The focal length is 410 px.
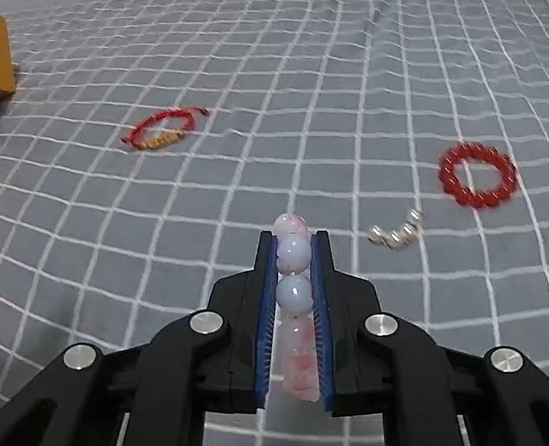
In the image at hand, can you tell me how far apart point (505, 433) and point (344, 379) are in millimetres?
30

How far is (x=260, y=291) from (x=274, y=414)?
0.17 m

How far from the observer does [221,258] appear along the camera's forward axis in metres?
0.29

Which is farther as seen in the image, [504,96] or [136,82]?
[136,82]

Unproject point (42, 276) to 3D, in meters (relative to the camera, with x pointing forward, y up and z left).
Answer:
(0.296, -0.052, 0.190)

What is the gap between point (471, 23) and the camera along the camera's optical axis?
19.68 inches

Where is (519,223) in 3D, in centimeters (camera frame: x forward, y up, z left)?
(28.1, -0.8, -19.3)

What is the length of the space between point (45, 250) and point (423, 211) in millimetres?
314

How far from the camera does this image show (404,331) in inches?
2.95

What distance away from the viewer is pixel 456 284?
0.861 ft

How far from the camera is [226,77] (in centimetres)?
45.3

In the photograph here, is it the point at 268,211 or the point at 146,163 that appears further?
the point at 146,163

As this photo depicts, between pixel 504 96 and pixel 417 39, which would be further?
pixel 417 39

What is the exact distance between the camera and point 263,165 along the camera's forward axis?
1.148 feet

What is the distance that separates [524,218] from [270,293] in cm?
27.7

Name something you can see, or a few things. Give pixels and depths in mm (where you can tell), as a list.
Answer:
- pink bracelet [292,264]
- bed [354,13]: 538 mm

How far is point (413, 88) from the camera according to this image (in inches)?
16.13

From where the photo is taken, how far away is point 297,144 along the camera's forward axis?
1.195 ft
